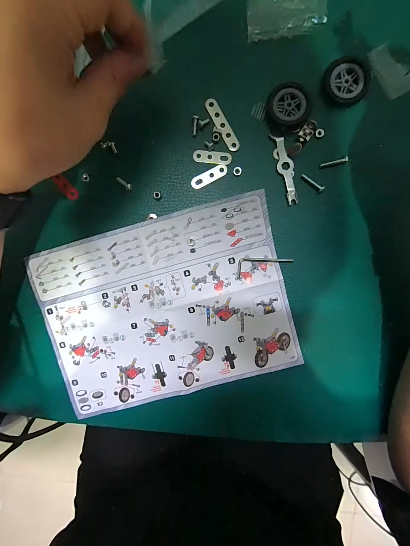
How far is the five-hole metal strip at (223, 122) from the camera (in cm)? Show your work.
Edge pixels: (207, 99), (236, 151)
Real span across the line of sight ≈ 5.2 cm
Span in pixels = √((236 − 207)² + (151 − 99)²) = 60 px
Focal length ≈ 230 px
Depth = focal length × real span / span in pixels = 230 × 5.2 / 60 = 19.9 cm
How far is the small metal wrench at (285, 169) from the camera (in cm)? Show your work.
Edge pixels: (278, 137), (293, 204)
Real span across the line of sight ≈ 6.1 cm
Span in pixels = √((293 − 278)² + (204 − 137)²) = 69 px
Depth = focal length × real span / span in pixels = 230 × 6.1 / 69 = 20.3 cm
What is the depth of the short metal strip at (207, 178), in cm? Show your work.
Edge pixels: (191, 186), (227, 167)
Real span across the line of sight ≈ 3.7 cm
Span in pixels = √((227 − 191)² + (186 − 167)²) = 41 px
Depth = focal length × real span / span in pixels = 230 × 3.7 / 41 = 20.8 cm
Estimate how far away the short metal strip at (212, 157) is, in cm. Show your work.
Edge pixels: (192, 155), (231, 159)
Real span across the line of sight ≈ 3.5 cm
Span in pixels = √((231 − 192)² + (159 − 155)²) = 39 px
Depth = focal length × real span / span in pixels = 230 × 3.5 / 39 = 20.6 cm
